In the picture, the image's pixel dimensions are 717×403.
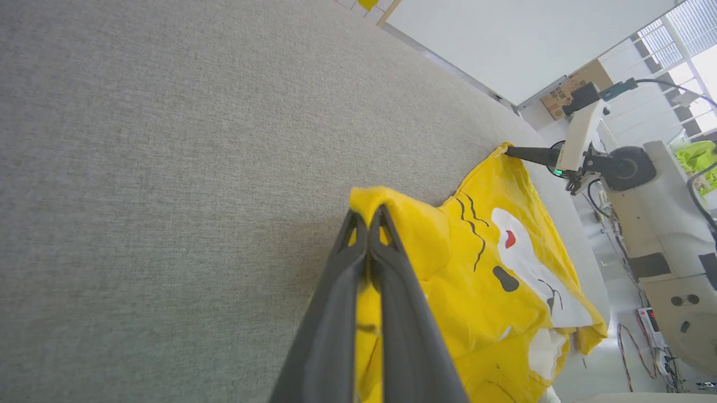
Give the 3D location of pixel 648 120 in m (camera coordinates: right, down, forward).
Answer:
(2.936, -0.714, 2.606)

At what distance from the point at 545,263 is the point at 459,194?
0.159 metres

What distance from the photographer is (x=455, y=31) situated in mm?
1123

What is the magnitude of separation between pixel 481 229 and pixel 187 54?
0.287 meters

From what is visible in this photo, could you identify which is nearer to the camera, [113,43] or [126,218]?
[126,218]

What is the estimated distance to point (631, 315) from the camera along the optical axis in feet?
5.492

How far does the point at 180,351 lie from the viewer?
0.121 meters

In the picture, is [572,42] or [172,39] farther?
[572,42]

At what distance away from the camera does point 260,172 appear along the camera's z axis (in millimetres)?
172

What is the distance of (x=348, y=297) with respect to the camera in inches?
2.70

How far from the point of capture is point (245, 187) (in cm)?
16.4

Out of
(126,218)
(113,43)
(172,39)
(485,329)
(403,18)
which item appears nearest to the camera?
(126,218)

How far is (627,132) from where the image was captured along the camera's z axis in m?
2.747

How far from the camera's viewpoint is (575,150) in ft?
1.010

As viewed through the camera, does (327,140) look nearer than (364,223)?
No

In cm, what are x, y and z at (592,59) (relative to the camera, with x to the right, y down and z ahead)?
(122.0, -68.4, 136.0)

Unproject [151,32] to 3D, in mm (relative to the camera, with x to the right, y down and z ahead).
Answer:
(-130, -101, 167)

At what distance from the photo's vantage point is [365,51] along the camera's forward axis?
0.997ft

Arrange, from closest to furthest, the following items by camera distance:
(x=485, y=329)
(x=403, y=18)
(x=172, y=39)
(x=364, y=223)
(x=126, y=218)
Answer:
(x=364, y=223), (x=126, y=218), (x=172, y=39), (x=485, y=329), (x=403, y=18)

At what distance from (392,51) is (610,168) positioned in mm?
297

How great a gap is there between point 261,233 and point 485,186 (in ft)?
0.874

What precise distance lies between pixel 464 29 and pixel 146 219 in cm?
132.4

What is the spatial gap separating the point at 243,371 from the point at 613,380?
177.5cm
